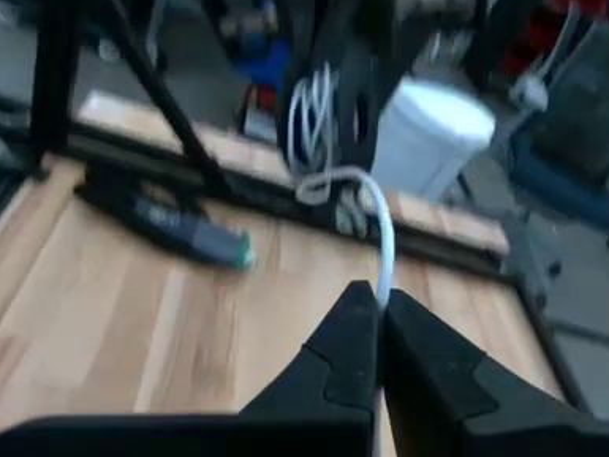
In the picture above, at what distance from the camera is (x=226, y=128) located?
233.0 cm

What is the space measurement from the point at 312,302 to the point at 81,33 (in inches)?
15.87

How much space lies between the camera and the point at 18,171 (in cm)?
60.9

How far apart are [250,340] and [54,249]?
228 millimetres

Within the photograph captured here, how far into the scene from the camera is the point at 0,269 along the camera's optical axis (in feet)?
1.677

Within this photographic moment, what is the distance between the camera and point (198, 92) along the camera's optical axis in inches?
97.24

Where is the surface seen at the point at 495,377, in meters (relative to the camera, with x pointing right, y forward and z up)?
(0.025, 0.067, -0.020)

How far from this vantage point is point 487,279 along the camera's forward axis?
818 mm

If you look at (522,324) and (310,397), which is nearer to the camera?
(310,397)

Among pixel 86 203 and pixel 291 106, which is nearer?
pixel 291 106

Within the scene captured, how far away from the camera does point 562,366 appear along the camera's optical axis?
70.4cm

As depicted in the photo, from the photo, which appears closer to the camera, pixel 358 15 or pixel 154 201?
pixel 358 15

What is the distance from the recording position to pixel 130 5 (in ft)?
7.953

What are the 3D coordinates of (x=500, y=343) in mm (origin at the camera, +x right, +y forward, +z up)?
(278, 713, -163)

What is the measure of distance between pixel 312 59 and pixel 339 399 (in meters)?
0.242

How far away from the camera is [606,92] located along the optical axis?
214.8 centimetres

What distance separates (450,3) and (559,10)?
4.497m
